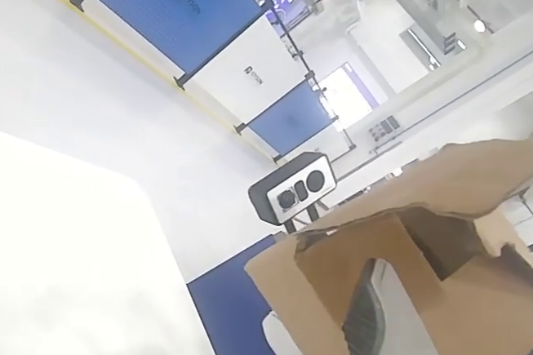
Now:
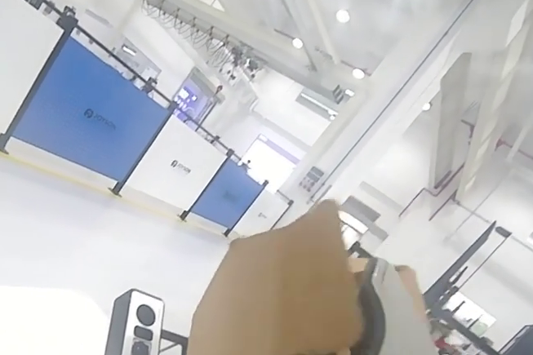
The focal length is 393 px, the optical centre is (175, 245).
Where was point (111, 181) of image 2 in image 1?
[178, 70]
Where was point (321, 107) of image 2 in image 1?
[424, 51]
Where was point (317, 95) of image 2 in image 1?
[426, 37]
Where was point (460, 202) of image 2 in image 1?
[526, 201]
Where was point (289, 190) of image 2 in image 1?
[356, 133]
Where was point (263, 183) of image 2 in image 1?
[332, 117]
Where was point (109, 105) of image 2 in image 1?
out of view
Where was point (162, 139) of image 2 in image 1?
[244, 39]
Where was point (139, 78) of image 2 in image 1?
out of view
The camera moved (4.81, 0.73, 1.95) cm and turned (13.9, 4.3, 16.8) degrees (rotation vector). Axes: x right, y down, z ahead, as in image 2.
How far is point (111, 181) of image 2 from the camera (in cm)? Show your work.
In image 1: (178, 70)
Lens distortion: small
With the camera's turn undone = (178, 70) rotated by (-13.9, -4.3, -16.8) degrees = (115, 183)
Parallax in x = 115 − 111 = 4 px, too small to triangulate
Depth ≈ 418.9 cm
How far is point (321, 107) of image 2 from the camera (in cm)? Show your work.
In image 1: (424, 51)
Lens distortion: too large to triangulate
Depth ≈ 656.6 cm
